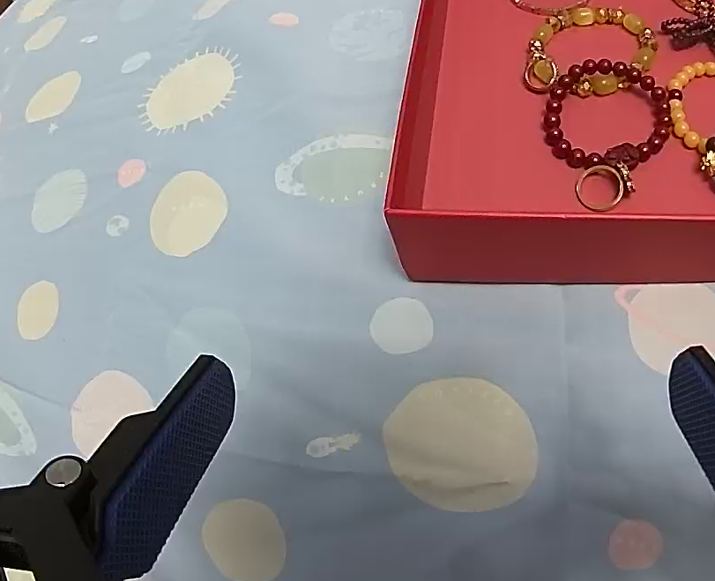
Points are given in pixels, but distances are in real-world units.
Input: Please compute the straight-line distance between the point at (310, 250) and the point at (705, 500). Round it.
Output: around 18 cm
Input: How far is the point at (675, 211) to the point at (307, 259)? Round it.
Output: around 16 cm
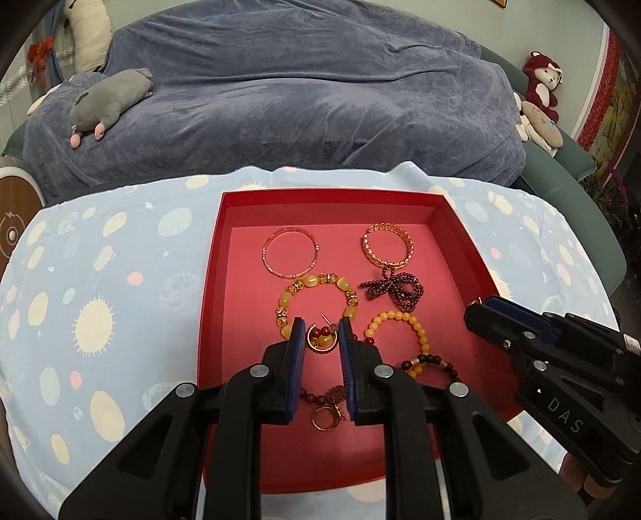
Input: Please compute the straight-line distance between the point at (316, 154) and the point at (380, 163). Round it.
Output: around 22 cm
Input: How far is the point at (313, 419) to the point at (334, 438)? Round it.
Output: around 2 cm
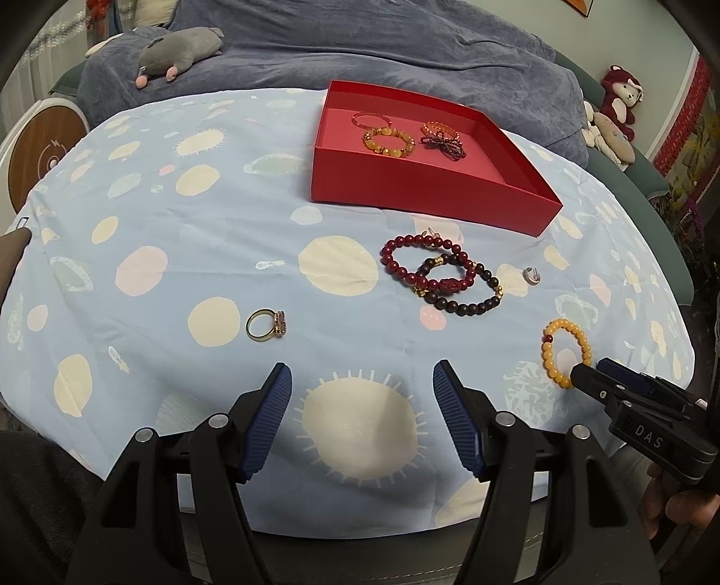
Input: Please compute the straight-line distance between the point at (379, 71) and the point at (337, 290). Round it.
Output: around 94 cm
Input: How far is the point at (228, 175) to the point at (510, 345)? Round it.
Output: around 28 cm
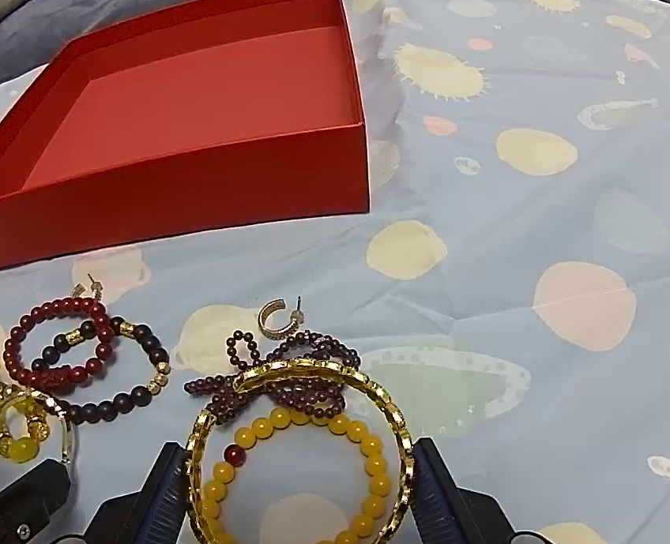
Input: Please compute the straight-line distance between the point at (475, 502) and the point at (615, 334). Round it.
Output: around 13 cm
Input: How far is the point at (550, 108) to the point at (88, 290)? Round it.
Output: around 29 cm
